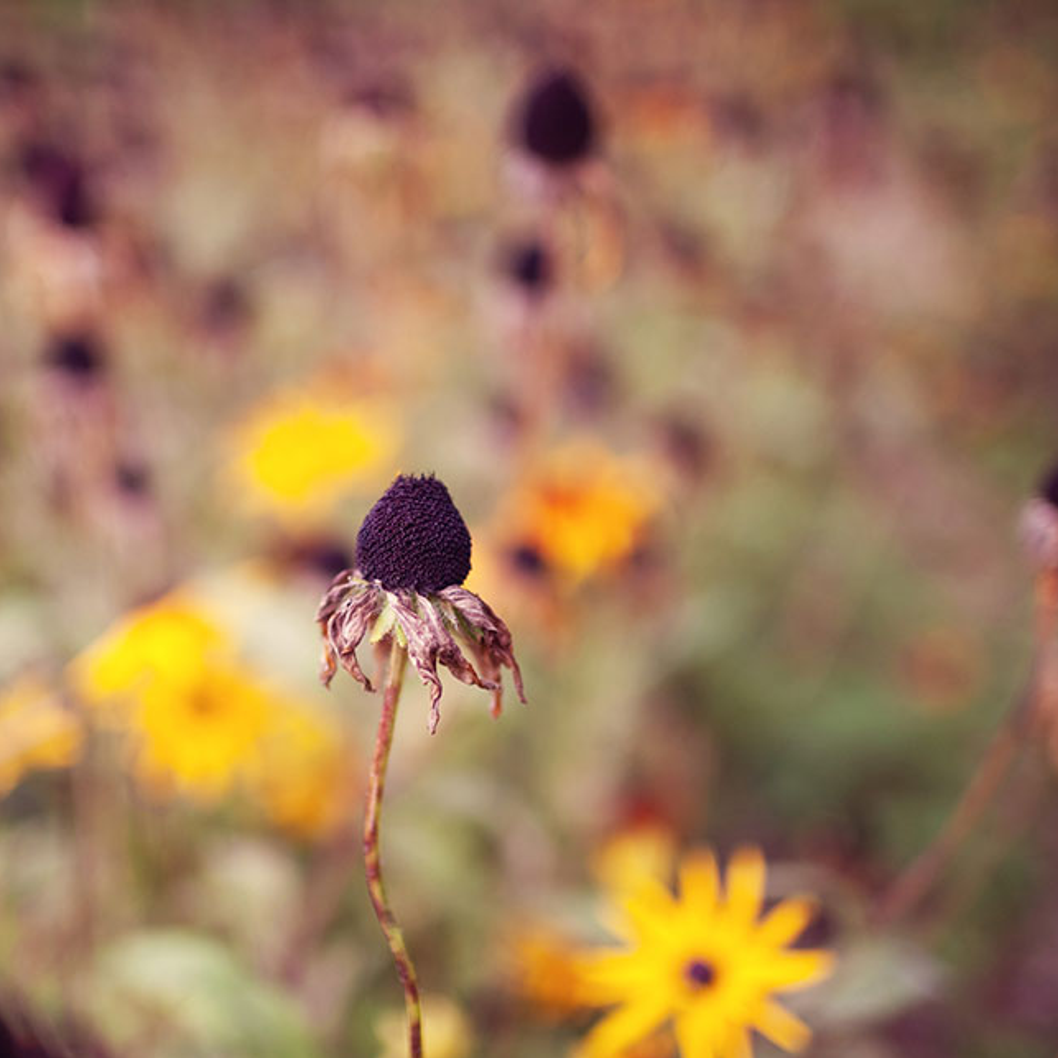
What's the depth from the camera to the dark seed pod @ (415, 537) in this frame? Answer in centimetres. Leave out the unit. 14.2
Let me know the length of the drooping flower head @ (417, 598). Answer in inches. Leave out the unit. 1.2
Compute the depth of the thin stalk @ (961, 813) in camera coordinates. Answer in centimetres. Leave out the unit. 23.9
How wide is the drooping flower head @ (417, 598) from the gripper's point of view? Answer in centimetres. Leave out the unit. 2.2
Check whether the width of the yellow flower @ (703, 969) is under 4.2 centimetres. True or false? false
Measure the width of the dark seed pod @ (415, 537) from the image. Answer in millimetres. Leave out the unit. 15
